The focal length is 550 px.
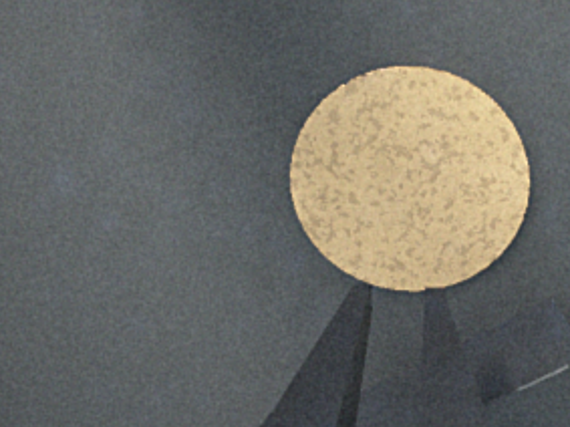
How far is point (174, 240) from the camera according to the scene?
9.47 inches

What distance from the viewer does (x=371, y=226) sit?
20.8 centimetres

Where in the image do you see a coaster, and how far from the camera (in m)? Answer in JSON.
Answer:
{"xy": [409, 178], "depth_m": 0.196}

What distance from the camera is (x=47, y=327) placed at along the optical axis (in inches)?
11.47

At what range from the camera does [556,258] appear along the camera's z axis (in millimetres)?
197

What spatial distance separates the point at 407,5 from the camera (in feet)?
0.57

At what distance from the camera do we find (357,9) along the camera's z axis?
179mm

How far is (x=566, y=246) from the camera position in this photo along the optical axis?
0.19m

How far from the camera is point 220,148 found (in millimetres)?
216

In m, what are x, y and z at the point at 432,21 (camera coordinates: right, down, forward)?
(0.047, -0.066, 0.174)
